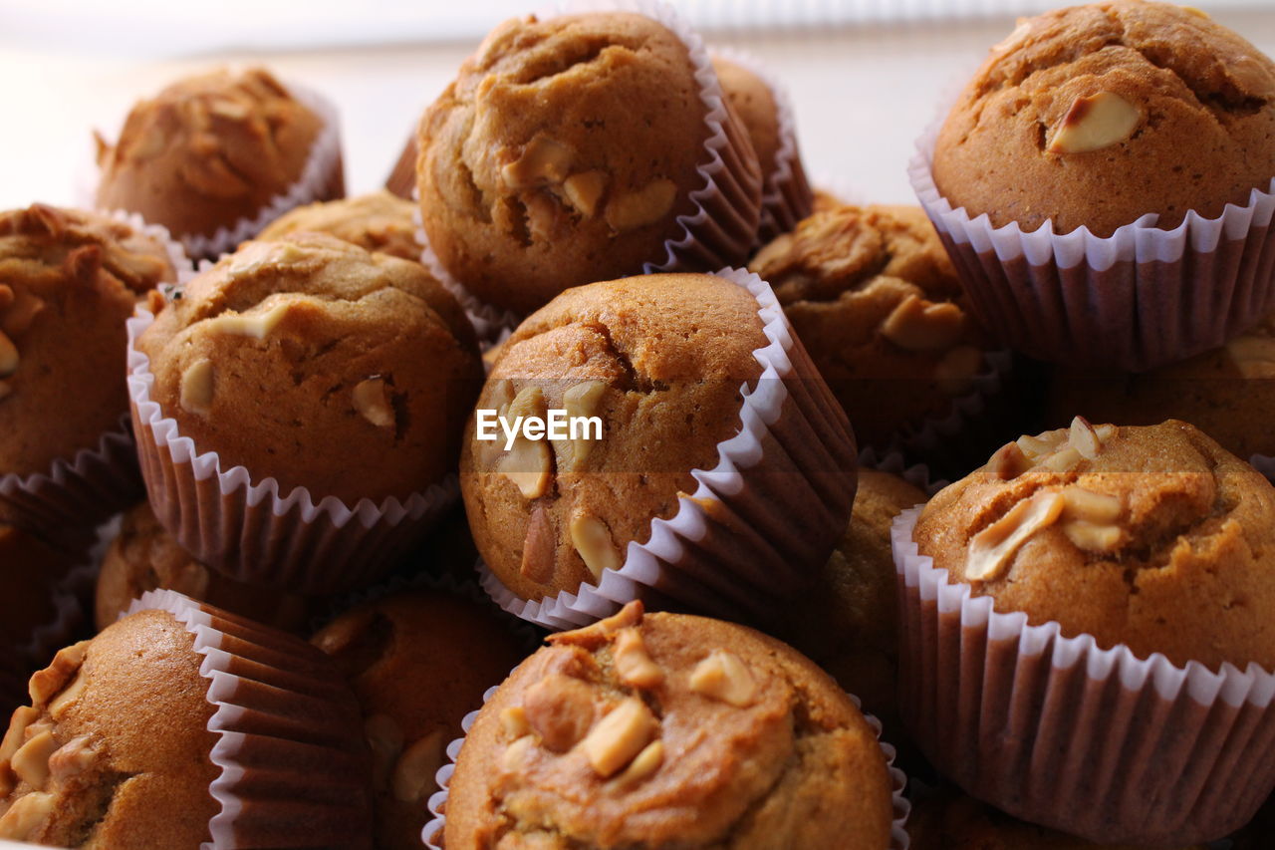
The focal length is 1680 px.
Comparing the white paper liner located at 467,725 and the muffin located at 669,744, the smaller distance from the camera belongs to the muffin.
Measured from the camera, the spot at 57,567 is 34.3 cm away.
The cupcake liner located at 738,499 appears at a camera distance of 25.9 cm.
The distance from the camera to the spot at 29,621 exceeds that to the spot at 335,528 by 4.4 cm.
The z-distance from the camera to the spot at 460,577 is 31.8 cm.
A string stretched from the muffin located at 669,744 to the cupcake liner located at 738,499 would measure 4.6 cm.
